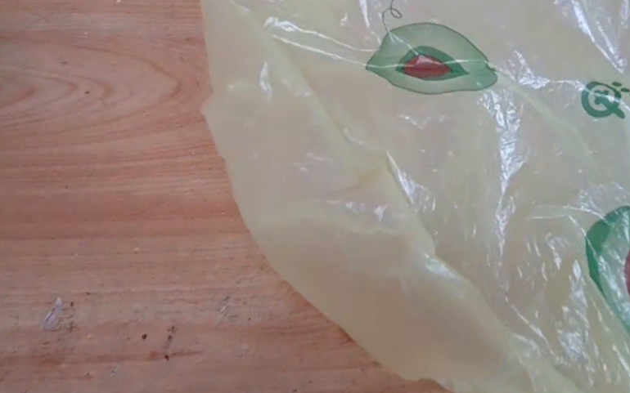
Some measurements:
### Say the depth of the spot at (283, 388).
The camera is 24.7 centimeters from the spot at (283, 388).

### Say the depth of the spot at (255, 335).
The camera is 25.8 centimeters from the spot at (255, 335).

### Say the depth of the spot at (62, 140).
The camera is 31.4 centimeters from the spot at (62, 140).

### Say the depth of the spot at (318, 2).
The camera is 18.4 centimeters from the spot at (318, 2).

### Say the depth of the spot at (424, 13).
The camera is 17.8 centimeters from the spot at (424, 13).

